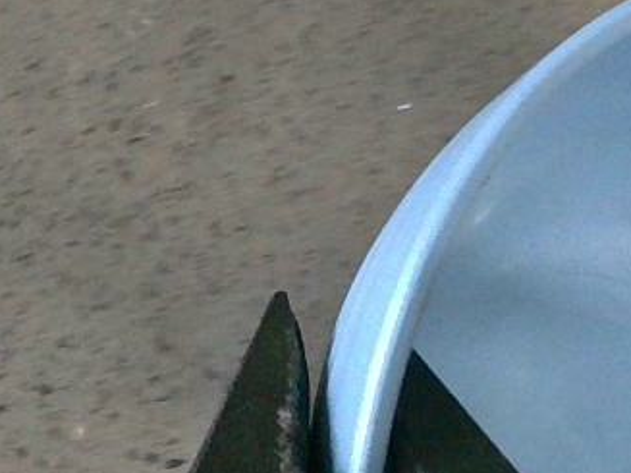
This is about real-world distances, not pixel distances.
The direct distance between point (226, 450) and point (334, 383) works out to 14 millimeters.
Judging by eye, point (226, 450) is 72 millimeters from the camera.
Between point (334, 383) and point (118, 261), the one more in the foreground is point (334, 383).
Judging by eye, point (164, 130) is 181 millimeters from the camera.
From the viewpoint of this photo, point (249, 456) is 72 millimeters away.
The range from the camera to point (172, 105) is 183 millimeters.
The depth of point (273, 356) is 85 millimeters.
